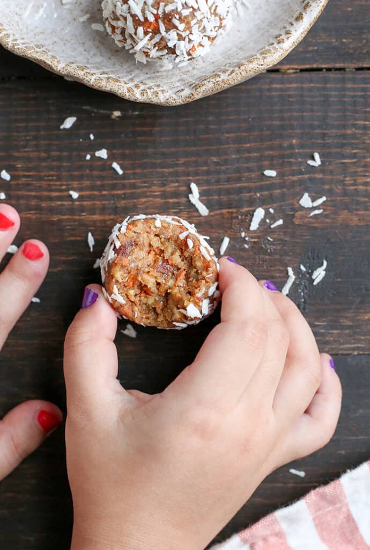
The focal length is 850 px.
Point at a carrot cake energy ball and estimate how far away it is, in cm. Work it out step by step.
Location: (160, 272)
Endpoints: (110, 237), (213, 310)
Size in the image = √((213 - 110)² + (310 - 237)²) = 126 px
Real size ≈ 3.5 cm
Depth = focal length × real size / size in the image = 850 × 3.5 / 126 = 23.6 cm
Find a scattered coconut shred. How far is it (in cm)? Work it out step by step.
Location: (197, 200)
Endpoints: (190, 184), (204, 215)
Size in the image = √((204 - 190)² + (215 - 184)²) = 34 px
Real size ≈ 1.0 cm
Depth = focal length × real size / size in the image = 850 × 1.0 / 34 = 25.0 cm
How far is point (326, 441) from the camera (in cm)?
25.9
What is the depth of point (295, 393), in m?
0.248
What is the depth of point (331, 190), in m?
0.260
